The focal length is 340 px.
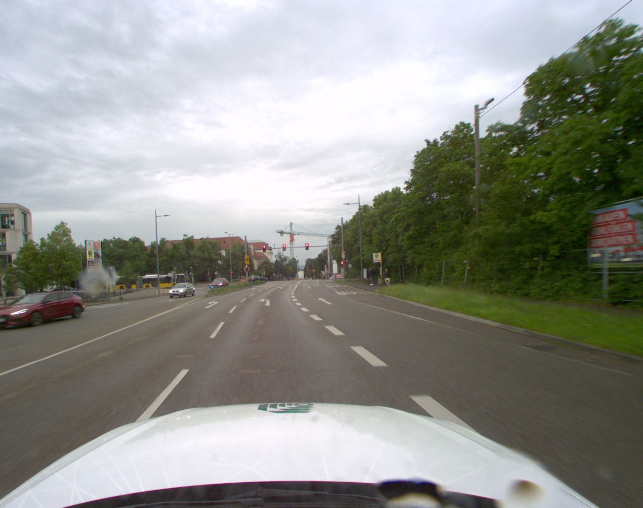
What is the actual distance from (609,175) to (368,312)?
437 inches

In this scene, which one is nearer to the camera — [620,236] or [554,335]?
[554,335]

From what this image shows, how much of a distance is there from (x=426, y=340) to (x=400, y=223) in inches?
1080

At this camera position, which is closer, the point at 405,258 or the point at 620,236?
the point at 620,236

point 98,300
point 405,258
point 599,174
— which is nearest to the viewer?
point 599,174

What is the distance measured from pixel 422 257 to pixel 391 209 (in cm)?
1586

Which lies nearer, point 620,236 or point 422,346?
point 422,346

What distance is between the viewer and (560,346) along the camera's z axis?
285 inches

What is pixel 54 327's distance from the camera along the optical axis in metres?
11.9

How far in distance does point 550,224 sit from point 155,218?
38.0 metres

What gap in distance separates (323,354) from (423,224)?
26631 mm

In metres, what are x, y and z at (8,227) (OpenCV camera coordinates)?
(-55.91, -4.71, 54.93)

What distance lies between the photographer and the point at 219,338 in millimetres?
8072

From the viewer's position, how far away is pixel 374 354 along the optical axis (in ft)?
21.3

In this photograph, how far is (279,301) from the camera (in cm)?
1912

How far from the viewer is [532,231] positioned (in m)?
16.5

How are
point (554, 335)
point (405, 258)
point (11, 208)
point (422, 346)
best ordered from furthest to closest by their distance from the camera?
point (11, 208) > point (405, 258) > point (554, 335) > point (422, 346)

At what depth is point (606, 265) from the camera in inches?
504

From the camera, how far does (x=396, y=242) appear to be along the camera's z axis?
34911 mm

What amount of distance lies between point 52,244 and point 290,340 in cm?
2514

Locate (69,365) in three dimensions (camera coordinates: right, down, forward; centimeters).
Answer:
(-452, 196, 549)

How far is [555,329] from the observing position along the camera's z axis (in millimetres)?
7824

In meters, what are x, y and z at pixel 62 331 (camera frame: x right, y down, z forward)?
(-8.93, 2.62, 10.62)
